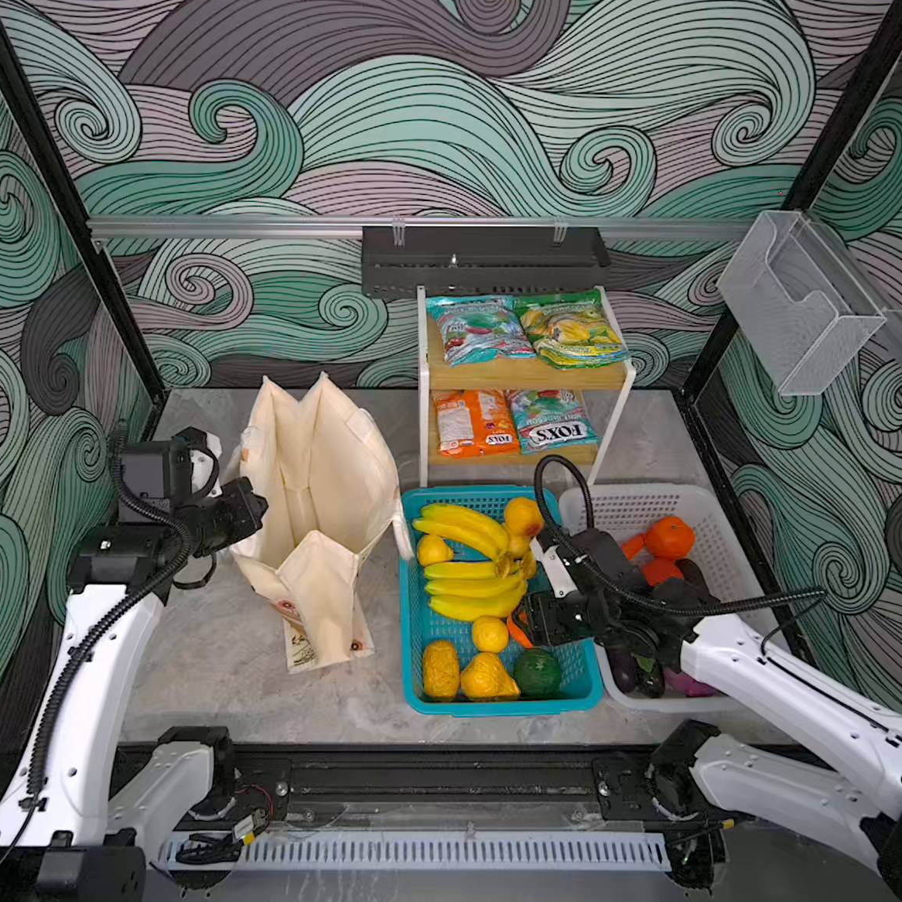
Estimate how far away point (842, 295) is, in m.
0.82
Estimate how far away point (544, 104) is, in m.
0.83
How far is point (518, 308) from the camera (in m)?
0.86
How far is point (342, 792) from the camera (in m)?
0.76
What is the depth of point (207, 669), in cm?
85.9
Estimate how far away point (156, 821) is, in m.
0.52
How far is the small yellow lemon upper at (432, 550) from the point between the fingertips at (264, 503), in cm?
31.6
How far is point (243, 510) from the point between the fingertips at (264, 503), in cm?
10.8
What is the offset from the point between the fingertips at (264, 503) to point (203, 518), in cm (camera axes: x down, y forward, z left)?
-0.2, -14.6, 3.1
